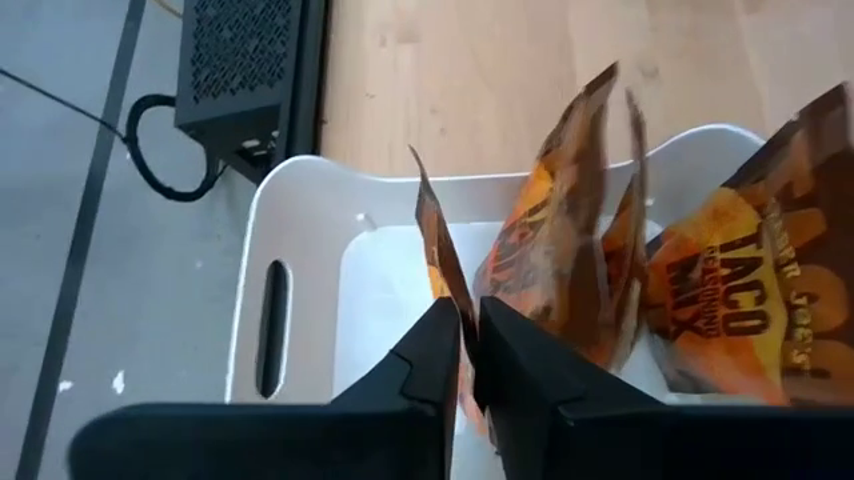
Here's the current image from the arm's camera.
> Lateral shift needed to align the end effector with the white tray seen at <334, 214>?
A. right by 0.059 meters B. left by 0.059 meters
B. left by 0.059 meters
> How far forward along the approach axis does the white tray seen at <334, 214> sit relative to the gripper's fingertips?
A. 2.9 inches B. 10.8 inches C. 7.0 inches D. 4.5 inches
D. 4.5 inches
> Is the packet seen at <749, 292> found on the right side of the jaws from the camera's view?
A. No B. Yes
B. Yes
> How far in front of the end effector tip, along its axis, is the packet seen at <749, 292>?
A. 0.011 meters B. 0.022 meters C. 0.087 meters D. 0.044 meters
B. 0.022 meters
